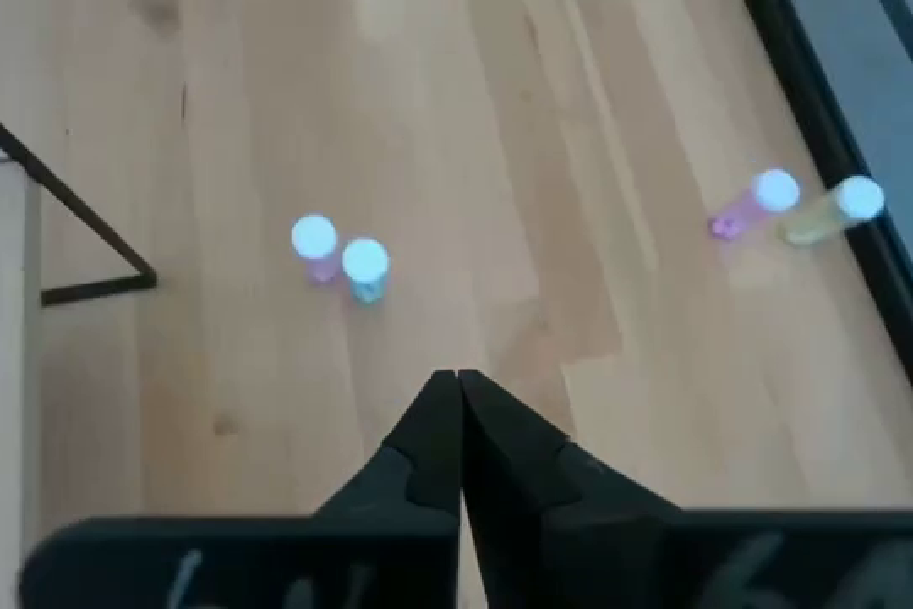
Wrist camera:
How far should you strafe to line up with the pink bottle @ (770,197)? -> Right by 0.228 m.
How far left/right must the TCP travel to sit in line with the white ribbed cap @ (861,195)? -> Right by 0.289 m.
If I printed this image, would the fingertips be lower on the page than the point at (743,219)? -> Yes.
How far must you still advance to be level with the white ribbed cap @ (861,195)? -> Roughly 0.256 m.
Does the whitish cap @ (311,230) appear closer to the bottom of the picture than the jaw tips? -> No.
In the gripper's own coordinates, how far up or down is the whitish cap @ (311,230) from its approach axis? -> Down by 0.021 m.
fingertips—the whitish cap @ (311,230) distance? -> Roughly 0.237 m.
